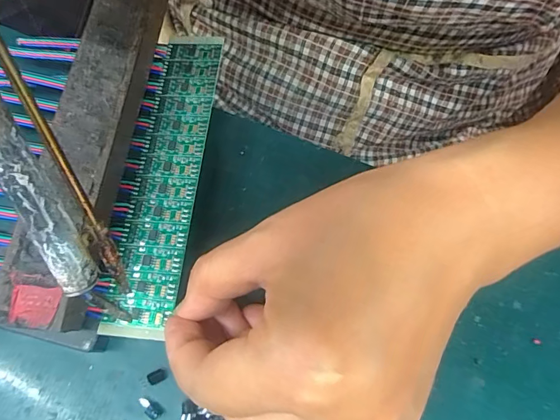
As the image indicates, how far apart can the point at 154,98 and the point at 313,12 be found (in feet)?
0.360

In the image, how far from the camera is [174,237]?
18.9 centimetres

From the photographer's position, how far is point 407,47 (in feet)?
0.835

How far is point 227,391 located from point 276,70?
222 mm

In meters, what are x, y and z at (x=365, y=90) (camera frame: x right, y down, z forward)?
(0.058, -0.081, 0.274)

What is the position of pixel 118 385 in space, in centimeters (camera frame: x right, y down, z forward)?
(-7.4, 8.0, 18.4)

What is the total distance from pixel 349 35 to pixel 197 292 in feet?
0.621

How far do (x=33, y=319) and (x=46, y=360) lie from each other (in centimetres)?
4.2

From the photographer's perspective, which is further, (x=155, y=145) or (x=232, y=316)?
(x=155, y=145)

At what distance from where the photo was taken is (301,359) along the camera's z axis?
103mm

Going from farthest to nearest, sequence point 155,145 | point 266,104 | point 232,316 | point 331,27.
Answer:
point 266,104 → point 331,27 → point 155,145 → point 232,316

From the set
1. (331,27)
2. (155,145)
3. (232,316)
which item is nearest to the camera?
(232,316)

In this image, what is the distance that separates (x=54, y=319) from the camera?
158mm

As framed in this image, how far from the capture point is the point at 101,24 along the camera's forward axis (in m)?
0.209

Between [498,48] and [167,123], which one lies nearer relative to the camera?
[167,123]

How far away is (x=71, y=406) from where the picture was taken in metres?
0.181

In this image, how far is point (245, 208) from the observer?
21.8 centimetres

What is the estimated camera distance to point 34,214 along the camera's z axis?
127mm

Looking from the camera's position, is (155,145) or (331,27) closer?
(155,145)

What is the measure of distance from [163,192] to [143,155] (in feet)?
0.080

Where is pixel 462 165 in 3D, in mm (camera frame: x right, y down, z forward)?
(61, -15, 136)

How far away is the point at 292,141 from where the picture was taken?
232 mm

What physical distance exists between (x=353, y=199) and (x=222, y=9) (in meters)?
0.218
